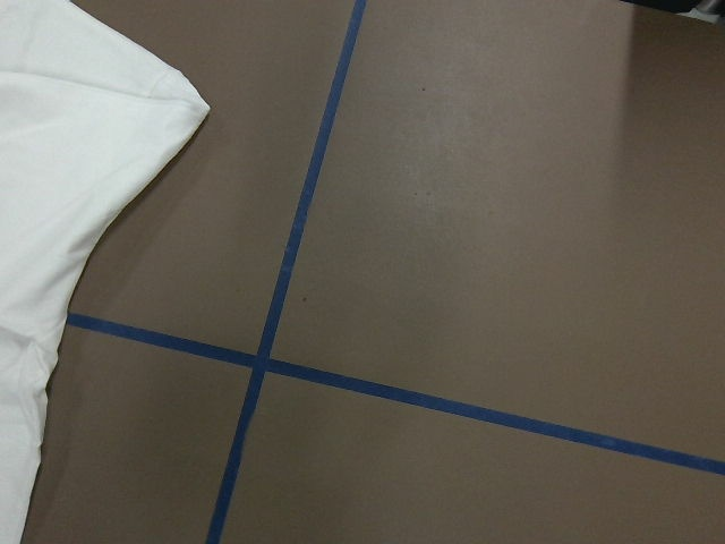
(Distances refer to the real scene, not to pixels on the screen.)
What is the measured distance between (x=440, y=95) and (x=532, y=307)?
0.20 meters

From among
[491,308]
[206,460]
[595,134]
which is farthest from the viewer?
[595,134]

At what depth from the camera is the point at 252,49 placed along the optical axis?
1.537 ft

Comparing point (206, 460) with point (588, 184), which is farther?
point (588, 184)

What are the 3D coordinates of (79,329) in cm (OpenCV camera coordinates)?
(-22.4, 4.6, 41.2)

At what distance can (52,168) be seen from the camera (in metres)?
0.44

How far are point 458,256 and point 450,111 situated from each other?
0.432 feet

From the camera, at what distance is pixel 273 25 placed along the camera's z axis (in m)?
0.47

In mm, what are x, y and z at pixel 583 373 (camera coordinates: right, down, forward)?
(176, 83, 419)

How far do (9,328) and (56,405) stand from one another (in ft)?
0.23

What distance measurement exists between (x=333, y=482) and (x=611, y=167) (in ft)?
1.15

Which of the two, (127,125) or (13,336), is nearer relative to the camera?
(13,336)

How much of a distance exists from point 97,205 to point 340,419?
254 mm

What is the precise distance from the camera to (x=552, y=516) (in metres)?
0.40

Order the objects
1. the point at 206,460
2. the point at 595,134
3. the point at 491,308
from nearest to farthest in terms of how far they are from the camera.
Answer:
the point at 206,460, the point at 491,308, the point at 595,134

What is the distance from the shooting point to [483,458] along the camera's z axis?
15.86 inches

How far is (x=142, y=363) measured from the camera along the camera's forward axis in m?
0.41

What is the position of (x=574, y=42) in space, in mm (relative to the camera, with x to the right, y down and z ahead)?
(194, -210, 482)

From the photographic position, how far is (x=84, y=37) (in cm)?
46.4

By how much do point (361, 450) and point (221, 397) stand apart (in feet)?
0.38

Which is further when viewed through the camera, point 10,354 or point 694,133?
point 694,133

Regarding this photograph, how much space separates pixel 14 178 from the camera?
43.5 centimetres

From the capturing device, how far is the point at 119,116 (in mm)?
446
